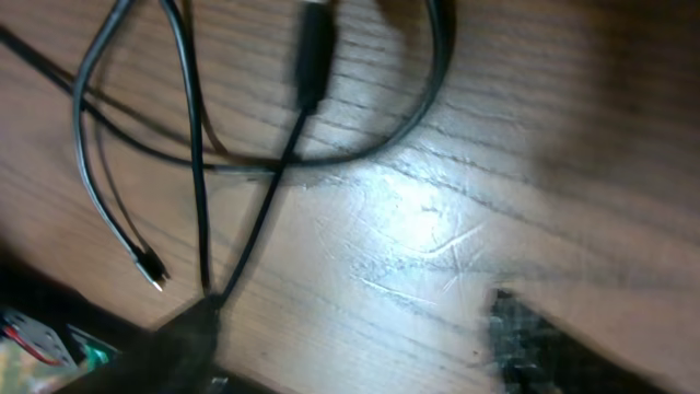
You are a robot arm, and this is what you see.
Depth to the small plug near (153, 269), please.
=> 0.231 m
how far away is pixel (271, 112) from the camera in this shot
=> 0.134 m
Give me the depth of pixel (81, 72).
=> 0.161 m
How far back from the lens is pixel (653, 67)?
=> 0.087 m
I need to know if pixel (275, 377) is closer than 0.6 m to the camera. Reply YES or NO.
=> YES
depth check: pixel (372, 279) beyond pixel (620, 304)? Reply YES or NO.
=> YES
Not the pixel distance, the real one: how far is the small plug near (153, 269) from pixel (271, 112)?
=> 0.159 m
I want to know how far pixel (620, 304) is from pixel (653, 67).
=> 0.081 m
